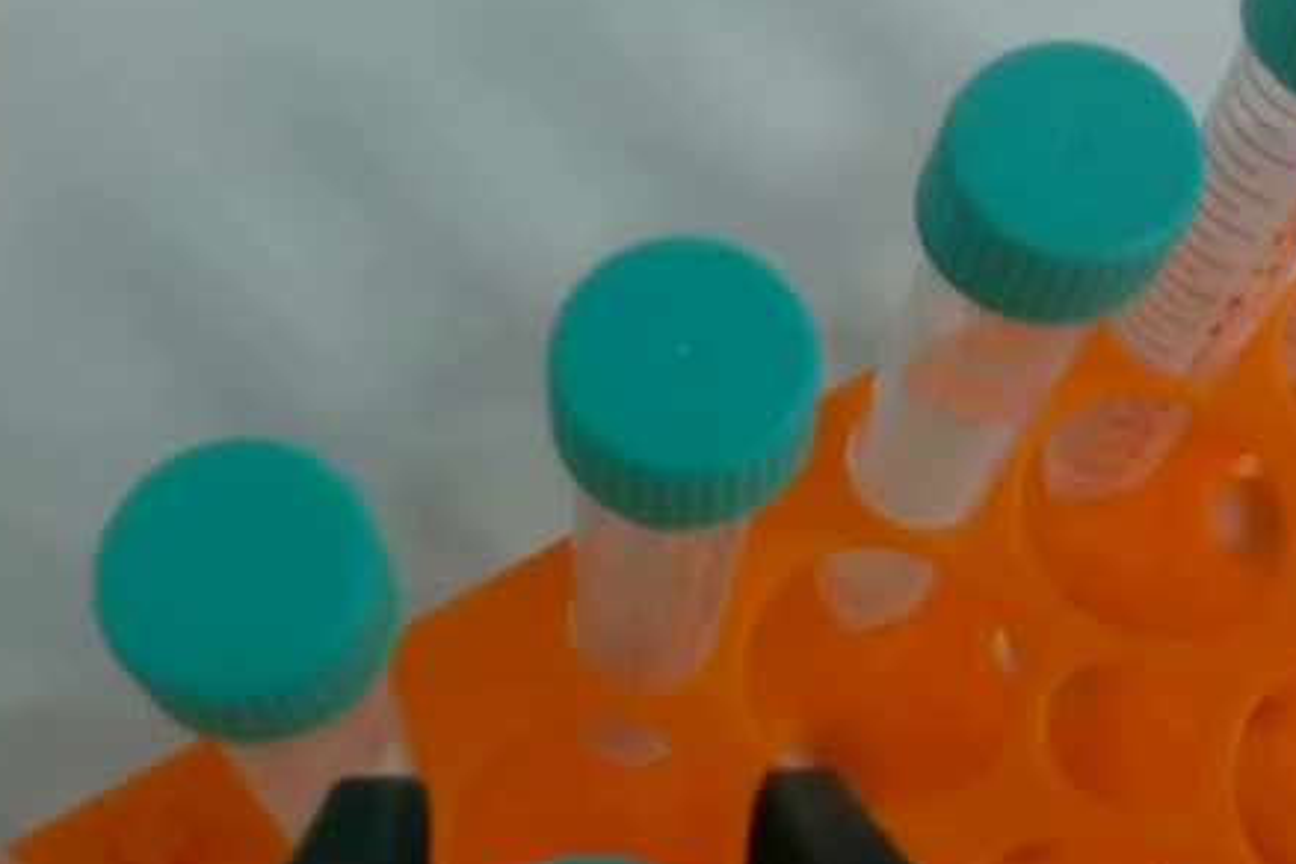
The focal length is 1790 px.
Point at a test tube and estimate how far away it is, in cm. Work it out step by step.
Location: (244, 563)
Endpoints: (155, 698), (386, 554)
Size in the image = √((386 - 155)² + (698 - 554)²) = 272 px
Actual size ≈ 2.1 cm
Distance = focal length × actual size / size in the image = 1790 × 2.1 / 272 = 13.8 cm
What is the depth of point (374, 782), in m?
0.119
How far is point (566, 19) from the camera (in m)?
0.312
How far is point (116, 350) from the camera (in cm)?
28.1
